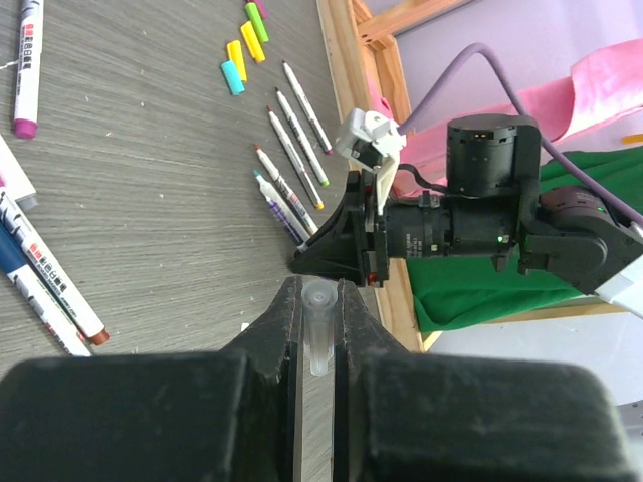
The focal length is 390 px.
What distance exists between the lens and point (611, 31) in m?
0.68

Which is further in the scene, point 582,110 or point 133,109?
point 582,110

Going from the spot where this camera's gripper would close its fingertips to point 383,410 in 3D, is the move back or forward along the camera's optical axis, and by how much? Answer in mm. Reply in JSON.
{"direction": "back", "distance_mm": 117}

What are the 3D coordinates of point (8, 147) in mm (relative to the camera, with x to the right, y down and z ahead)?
(-172, -52, 213)

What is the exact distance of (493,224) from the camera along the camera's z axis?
32.4 cm

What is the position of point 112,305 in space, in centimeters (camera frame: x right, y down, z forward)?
(-13.3, 4.0, 24.7)

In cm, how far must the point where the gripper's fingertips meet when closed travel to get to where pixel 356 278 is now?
24.1

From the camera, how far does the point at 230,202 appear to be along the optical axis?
0.36 meters

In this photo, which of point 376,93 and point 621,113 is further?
point 376,93

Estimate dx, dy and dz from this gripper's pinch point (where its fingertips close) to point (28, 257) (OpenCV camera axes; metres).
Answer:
(-0.153, -0.009, 0.057)

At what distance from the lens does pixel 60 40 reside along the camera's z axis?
0.25 meters

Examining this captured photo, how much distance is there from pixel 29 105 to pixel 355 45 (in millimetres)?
476

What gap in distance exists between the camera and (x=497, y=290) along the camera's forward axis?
1.712 feet

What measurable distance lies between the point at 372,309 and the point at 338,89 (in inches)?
13.25

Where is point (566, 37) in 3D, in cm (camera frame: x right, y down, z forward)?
(44.5, -37.4, 71.0)

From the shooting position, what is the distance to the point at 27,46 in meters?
0.22

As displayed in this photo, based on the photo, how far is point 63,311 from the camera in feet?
0.71

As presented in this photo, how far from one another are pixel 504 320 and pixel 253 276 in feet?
1.29

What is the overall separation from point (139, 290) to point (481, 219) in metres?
0.27

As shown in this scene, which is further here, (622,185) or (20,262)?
(622,185)

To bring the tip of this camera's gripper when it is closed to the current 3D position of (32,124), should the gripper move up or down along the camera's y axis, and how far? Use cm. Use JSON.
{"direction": "up", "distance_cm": 8.3}

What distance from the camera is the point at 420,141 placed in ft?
1.83

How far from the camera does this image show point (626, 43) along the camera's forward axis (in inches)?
14.59

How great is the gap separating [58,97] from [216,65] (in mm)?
169

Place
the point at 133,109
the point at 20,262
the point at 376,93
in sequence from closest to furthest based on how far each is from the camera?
the point at 20,262 < the point at 133,109 < the point at 376,93

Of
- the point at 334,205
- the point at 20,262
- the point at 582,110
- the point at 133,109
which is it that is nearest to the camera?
the point at 20,262
